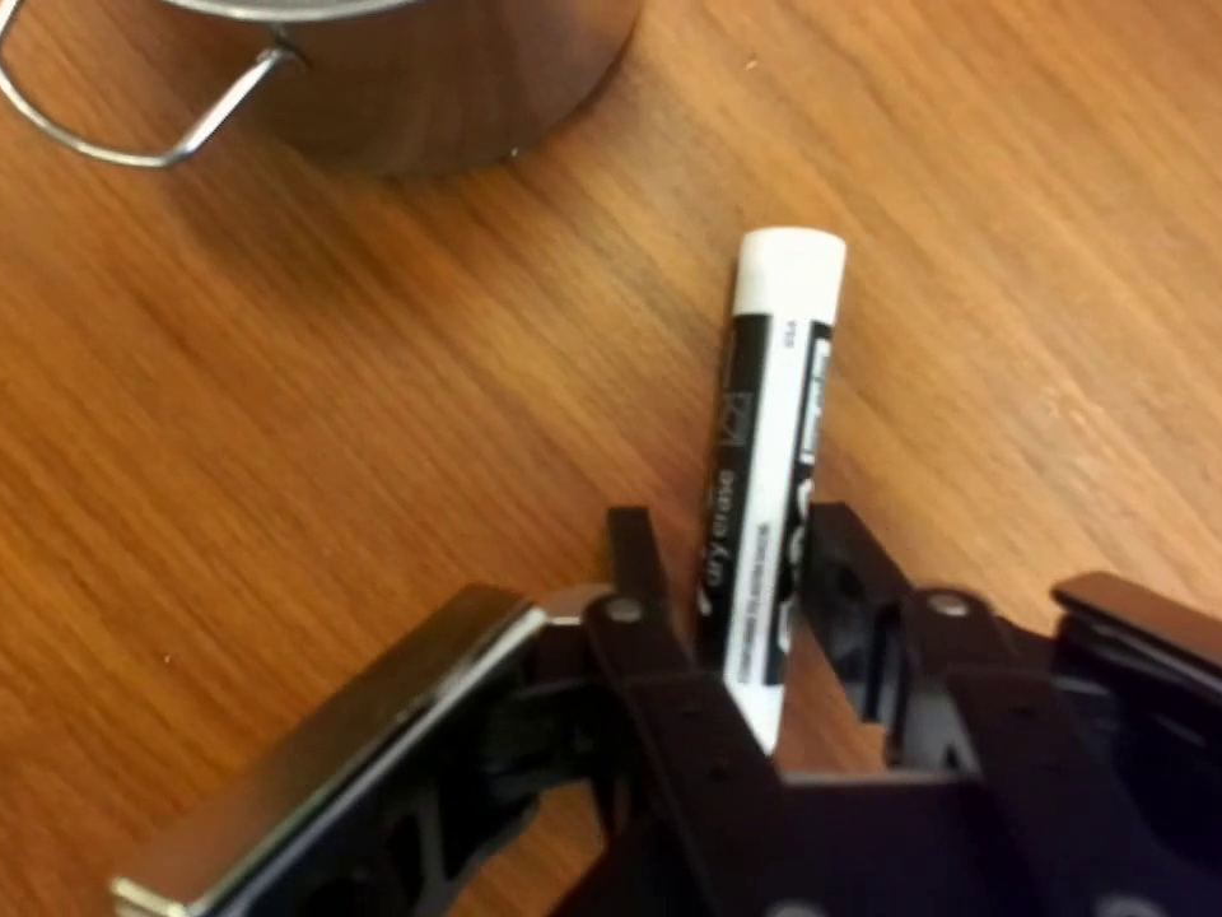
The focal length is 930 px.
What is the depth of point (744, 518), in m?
0.169
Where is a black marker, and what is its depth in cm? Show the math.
Location: (783, 371)
Edges: (712, 480), (811, 494)
Size in pixels = √((811 − 712)² + (494 − 480)²) = 100 px
Real size ≈ 1.8 cm
Depth = focal length × real size / size in pixels = 930 × 1.8 / 100 = 16.7 cm
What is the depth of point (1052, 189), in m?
0.182
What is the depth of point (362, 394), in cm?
18.4
